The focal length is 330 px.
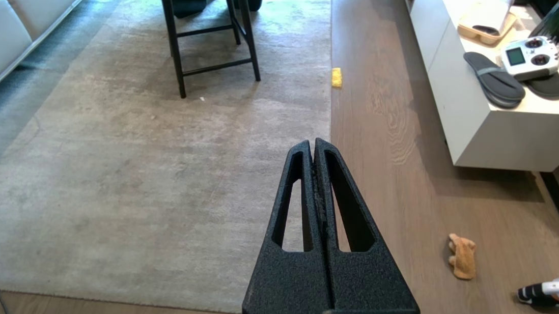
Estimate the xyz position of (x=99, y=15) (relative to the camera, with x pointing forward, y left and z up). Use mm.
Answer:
(2228, 1200, 943)

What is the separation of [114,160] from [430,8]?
170.0 cm

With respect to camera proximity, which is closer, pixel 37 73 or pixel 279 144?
pixel 279 144

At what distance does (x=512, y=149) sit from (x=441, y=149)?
316mm

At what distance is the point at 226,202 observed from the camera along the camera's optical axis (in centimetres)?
129.5

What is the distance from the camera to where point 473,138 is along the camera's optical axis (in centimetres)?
114.9

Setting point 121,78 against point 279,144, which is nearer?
point 279,144

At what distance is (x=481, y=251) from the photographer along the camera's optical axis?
1.161 m

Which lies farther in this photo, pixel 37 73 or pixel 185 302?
pixel 37 73

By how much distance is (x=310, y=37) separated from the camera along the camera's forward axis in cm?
204.2

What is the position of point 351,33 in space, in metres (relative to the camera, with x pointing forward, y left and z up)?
(2.085, -0.448, 0.774)

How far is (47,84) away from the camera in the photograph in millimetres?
1772

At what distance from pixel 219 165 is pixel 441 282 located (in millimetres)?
946

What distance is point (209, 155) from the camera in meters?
1.449

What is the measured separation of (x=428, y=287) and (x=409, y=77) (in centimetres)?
115.5

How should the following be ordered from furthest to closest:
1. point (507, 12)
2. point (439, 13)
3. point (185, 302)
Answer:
point (439, 13) → point (507, 12) → point (185, 302)

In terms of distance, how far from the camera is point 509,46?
1.176 m

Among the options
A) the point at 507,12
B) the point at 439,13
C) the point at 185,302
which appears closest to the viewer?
the point at 185,302

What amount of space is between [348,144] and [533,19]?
0.933m

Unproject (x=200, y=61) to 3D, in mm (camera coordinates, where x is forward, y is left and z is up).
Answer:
(1875, 444, 532)

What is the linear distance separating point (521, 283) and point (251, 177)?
40.86 inches

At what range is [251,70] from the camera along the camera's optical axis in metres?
1.828

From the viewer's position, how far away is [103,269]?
3.694 ft
